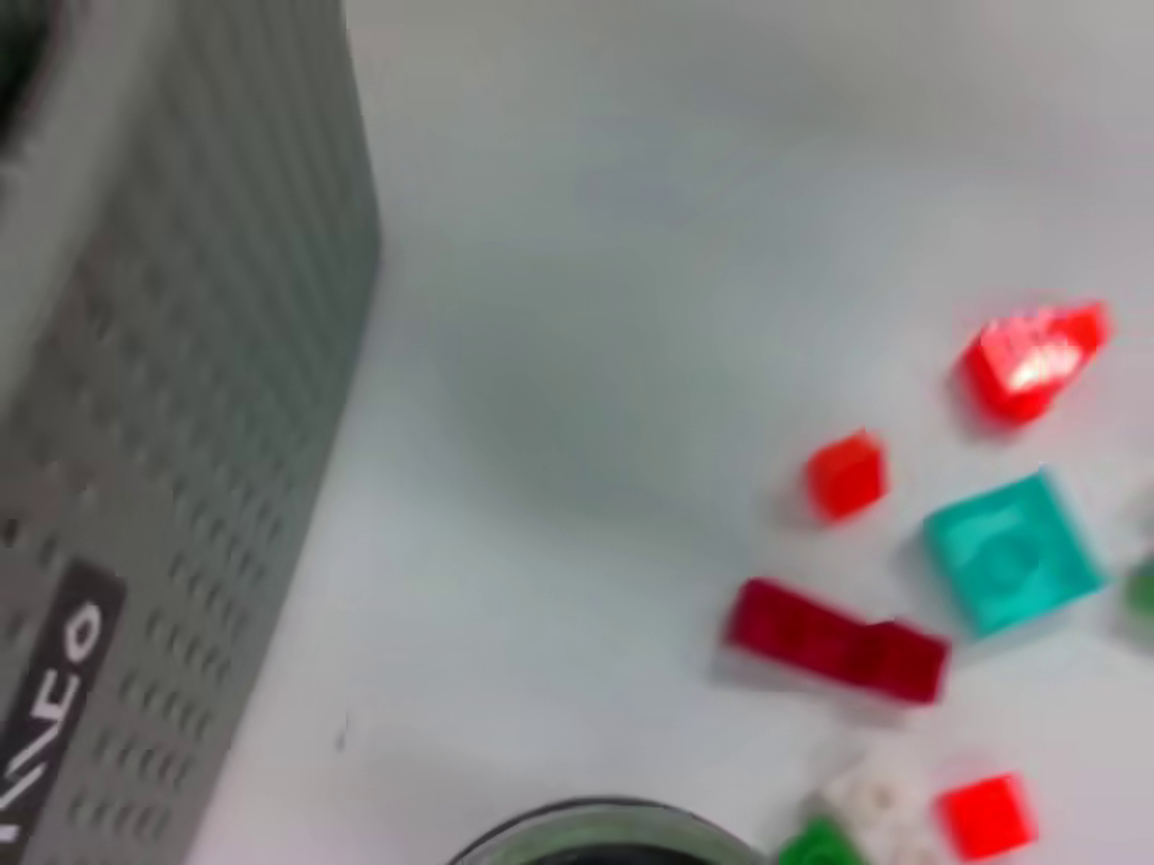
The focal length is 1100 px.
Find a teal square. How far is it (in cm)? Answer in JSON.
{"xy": [1007, 550], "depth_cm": 26.8}
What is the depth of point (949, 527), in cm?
26.9
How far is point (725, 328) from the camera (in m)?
0.296
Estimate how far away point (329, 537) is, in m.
0.274
